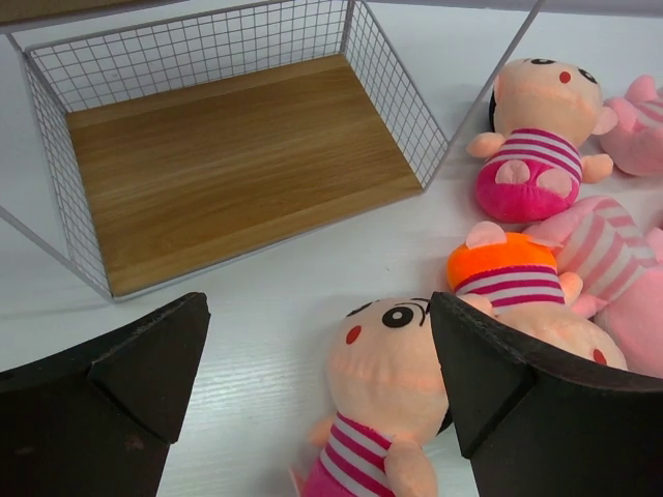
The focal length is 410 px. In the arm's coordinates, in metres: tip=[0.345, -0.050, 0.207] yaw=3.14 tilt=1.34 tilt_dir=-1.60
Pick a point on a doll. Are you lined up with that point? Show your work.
Doll: at (388, 362)
Where the gripper would land if lowered vertically: (299, 380)
Gap right in the picture ≈ 0.050 m
Gap up in the picture ≈ -0.004 m
Picture right, in the arm's axes = (cos(yaw), sin(yaw)) = (cos(3.14), sin(3.14)) = (-1.000, 0.002)
Picture up, in the arm's axes = (-sin(yaw), cos(yaw)) = (-0.002, -1.000)
Move = gap right × picture right + gap up × picture up = 0.050 × (-1.000, 0.002) + (-0.004) × (-0.002, -1.000) = (-0.050, 0.004) m
Target = tip + move = (0.345, -0.050) + (-0.050, 0.004) = (0.295, -0.046) m
Length of the move = √((-0.050)² + 0.004²) = 0.050 m
Lined up (within 0.02 m)? 0.050 ≥ 0.02, so no
